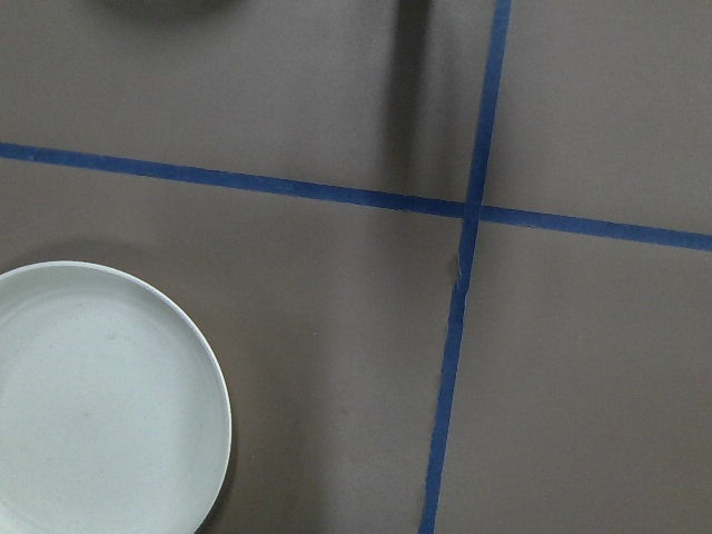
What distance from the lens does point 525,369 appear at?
327 mm

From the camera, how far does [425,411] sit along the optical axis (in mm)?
330

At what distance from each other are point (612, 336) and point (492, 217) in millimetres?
107

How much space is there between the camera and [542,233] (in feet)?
1.062

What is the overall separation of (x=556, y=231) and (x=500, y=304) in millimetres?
58

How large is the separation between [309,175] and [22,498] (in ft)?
0.939

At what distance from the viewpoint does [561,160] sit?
1.056 ft

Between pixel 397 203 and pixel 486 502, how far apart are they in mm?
201

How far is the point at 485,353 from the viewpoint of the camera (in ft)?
1.074

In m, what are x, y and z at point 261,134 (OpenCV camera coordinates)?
(-0.061, -0.084, 0.328)

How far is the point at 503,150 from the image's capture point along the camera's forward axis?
0.323 meters

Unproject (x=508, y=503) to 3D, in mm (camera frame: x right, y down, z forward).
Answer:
(97, 153, 330)

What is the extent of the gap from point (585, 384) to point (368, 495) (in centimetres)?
15.6

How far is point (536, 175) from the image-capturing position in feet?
1.059

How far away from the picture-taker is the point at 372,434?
33.2 centimetres

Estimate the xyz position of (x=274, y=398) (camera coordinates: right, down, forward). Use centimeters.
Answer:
(-5.4, 8.7, 33.4)

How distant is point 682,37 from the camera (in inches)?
12.47

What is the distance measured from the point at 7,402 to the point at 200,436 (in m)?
0.131
